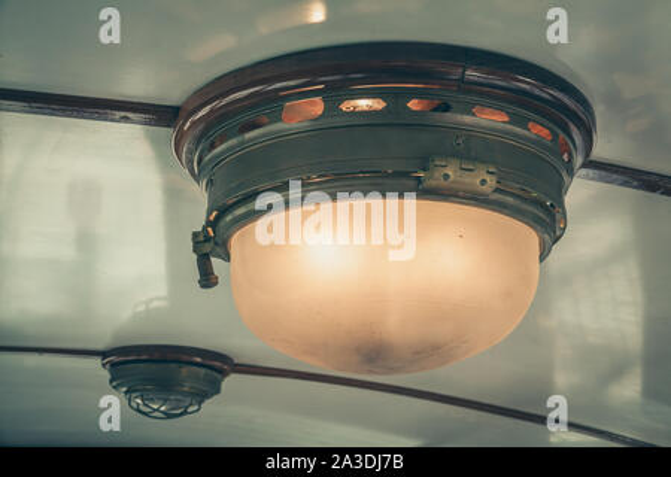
<question>Quick check: width of the metal lamp housing at x=385, y=134? Reply in plain English.</question>
<answer>I'd put it at 36.1 cm.</answer>
<question>Quick check: width of the ceiling light fixture at x=385, y=151? Reply in plain English.</question>
<answer>I'd put it at 31.1 cm.</answer>
<question>Checking: how far is the metal lamp housing at x=385, y=134 from my camera right now? Reply in plain English.</question>
<answer>It's roughly 106.1 cm from the lens.</answer>
<question>Find the distance between the ceiling light fixture at x=385, y=151 and the camera. Reply in plain English.</question>
<answer>It's about 105.6 cm away.</answer>
